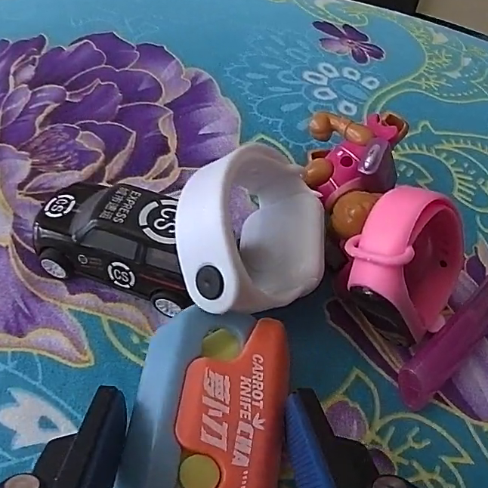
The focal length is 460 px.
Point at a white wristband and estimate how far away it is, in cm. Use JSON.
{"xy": [253, 236], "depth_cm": 15.2}
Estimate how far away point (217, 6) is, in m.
0.267
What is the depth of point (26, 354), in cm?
14.2
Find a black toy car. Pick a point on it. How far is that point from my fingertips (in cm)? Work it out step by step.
Where the fingertips would meet: pixel (199, 397), depth ≈ 13.1 cm
Black toy car: pixel (109, 243), depth ≈ 14.4 cm
Forward = object depth - fingertip depth = 14.4 - 13.1 = 1.3 cm
Right of the fingertips ≈ -2.8 cm
Down from the fingertips ≈ -4.5 cm
Total distance = √(forward² + right² + down²) = √(1.3² + (-2.8)² + (-4.5)²) = 5.5 cm
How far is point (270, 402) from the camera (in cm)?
11.8
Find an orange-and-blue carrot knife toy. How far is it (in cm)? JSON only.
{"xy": [204, 436], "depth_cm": 11.0}
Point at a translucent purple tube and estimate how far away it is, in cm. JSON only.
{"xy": [457, 341], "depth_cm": 14.4}
